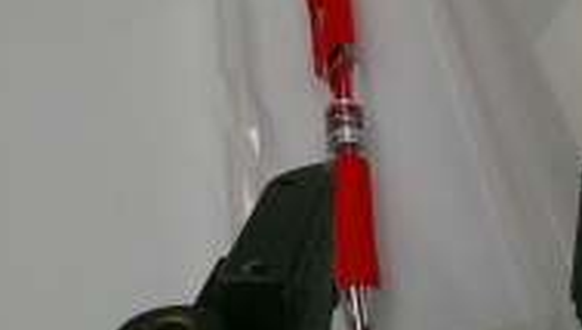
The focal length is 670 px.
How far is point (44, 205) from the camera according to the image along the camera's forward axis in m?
0.219

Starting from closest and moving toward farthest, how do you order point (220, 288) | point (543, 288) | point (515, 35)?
point (220, 288)
point (543, 288)
point (515, 35)

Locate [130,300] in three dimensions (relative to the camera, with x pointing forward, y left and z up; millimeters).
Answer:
(193, 43, -38)

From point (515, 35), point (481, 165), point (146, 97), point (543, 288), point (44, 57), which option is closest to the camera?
point (543, 288)

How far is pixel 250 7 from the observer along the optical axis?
0.245 m

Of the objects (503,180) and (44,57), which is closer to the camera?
(503,180)

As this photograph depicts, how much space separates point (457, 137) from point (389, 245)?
0.040 metres

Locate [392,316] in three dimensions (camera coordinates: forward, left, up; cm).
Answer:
(17.0, -2.6, -3.9)

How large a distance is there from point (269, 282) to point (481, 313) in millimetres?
106

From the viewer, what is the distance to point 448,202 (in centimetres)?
18.3

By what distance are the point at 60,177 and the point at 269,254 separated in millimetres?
160

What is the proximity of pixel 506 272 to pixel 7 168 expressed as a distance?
0.162 meters

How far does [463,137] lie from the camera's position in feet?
0.635

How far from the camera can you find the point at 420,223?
18.2cm

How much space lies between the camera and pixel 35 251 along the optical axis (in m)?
0.210

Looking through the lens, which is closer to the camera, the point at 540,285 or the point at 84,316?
the point at 540,285

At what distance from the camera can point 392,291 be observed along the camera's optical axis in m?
0.173

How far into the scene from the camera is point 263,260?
0.078m

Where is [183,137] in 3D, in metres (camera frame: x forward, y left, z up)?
(0.220, 0.033, 0.009)

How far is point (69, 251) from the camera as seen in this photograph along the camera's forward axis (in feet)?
0.680

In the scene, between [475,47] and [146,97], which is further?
[146,97]

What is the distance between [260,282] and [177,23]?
190 mm

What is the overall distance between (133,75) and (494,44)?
4.83 inches
